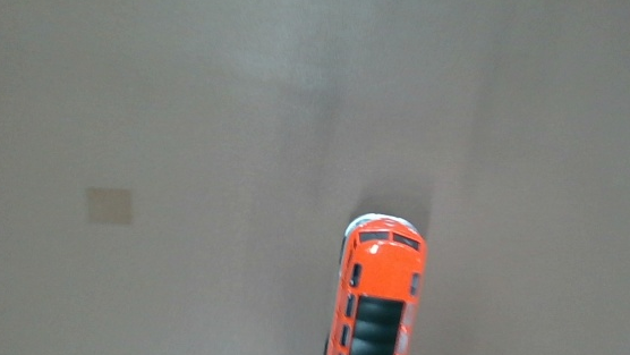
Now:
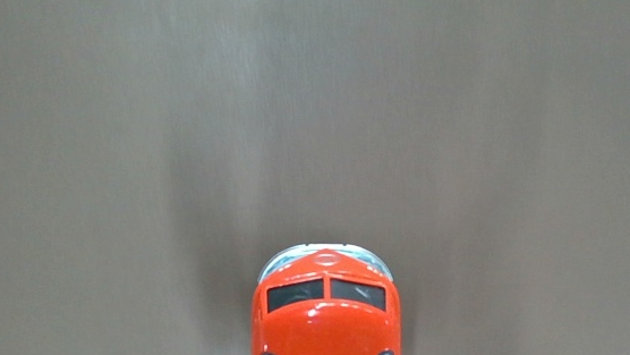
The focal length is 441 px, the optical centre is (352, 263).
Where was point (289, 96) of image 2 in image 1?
[379, 130]
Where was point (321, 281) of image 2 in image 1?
[387, 233]
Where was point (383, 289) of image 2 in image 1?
[418, 243]
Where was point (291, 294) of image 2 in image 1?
[372, 236]
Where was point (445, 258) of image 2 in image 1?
[453, 235]
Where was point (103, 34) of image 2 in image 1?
[284, 83]
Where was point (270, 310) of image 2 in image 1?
[360, 241]
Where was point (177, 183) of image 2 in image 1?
[309, 169]
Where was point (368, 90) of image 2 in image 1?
[424, 133]
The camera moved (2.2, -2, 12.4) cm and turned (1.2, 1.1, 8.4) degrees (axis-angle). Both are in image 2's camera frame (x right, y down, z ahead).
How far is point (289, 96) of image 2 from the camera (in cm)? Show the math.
In image 1: (379, 130)
Lens distortion: small
With the camera's turn undone = (379, 130) rotated by (-1.2, -1.1, -8.4) degrees = (351, 138)
Disparity in x = 351 - 289 = 62 px
Pixels from centre = 351 - 352 = -1 px
Depth = (focal length * move right - pixels from centre * move ahead) / disparity = (441 * 2.2 - (-1) * 12.4) / 62 = (970.2 - (-12.4)) / 62 = 982.6 / 62 = 15.8 cm
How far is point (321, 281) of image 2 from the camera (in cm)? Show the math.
In image 1: (387, 233)
Lens distortion: small
With the camera's turn undone = (387, 233) rotated by (-1.2, -1.1, -8.4) degrees = (374, 238)
Disparity in x = 374 - 321 = 53 px
Pixels from centre = 374 - 352 = 22 px
Depth = (focal length * move right - pixels from centre * move ahead) / disparity = (441 * 2.2 - 22 * 12.4) / 53 = (970.2 - 272.8) / 53 = 697.4 / 53 = 13.2 cm
